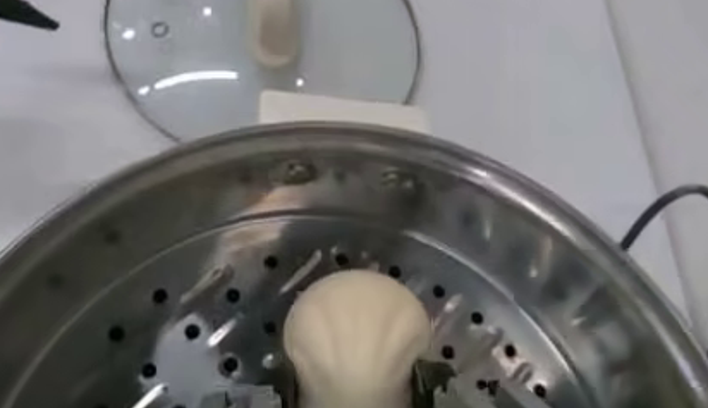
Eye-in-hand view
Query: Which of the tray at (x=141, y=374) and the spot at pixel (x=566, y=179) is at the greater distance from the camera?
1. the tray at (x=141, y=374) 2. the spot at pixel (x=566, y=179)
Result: 2. the spot at pixel (x=566, y=179)
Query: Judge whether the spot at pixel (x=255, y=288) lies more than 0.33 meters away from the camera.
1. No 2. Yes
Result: 1. No
